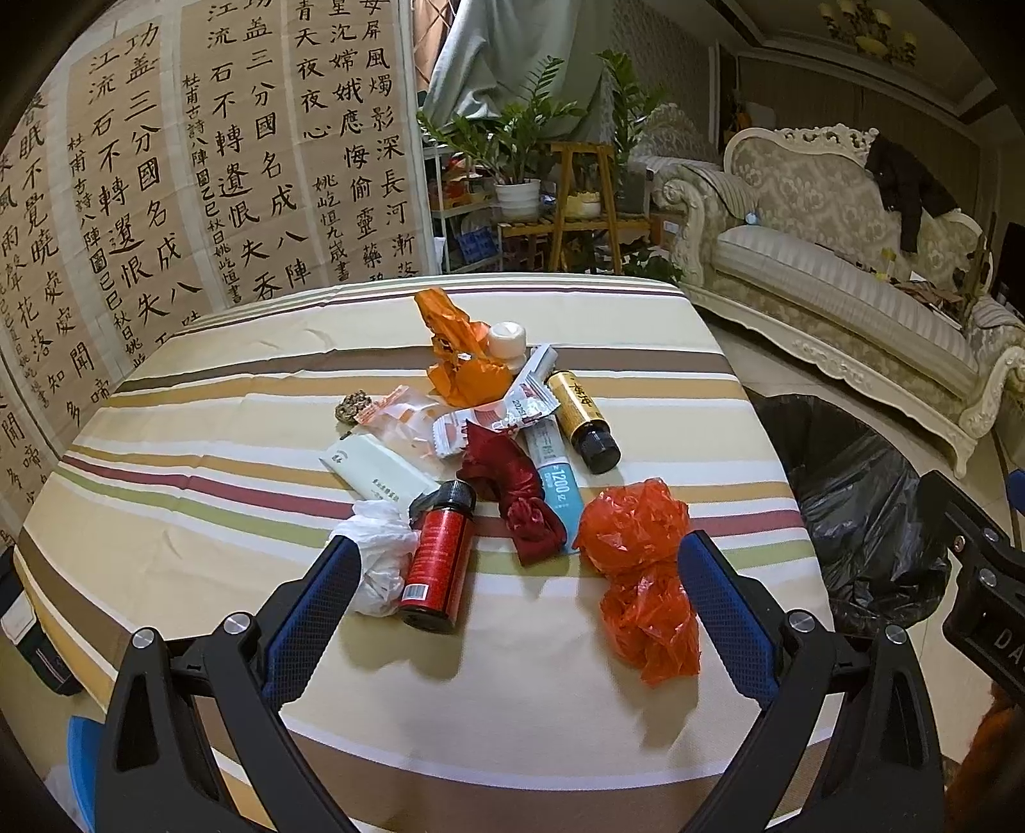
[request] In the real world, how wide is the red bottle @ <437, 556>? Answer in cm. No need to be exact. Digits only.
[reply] 2
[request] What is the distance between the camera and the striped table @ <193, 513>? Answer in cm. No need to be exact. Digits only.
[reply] 19
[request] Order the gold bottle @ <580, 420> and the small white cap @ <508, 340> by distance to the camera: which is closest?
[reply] gold bottle
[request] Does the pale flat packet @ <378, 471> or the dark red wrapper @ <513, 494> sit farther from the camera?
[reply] pale flat packet
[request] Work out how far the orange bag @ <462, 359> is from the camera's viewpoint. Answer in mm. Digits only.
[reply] 230
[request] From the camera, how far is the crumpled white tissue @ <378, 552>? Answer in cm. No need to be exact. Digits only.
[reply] 14
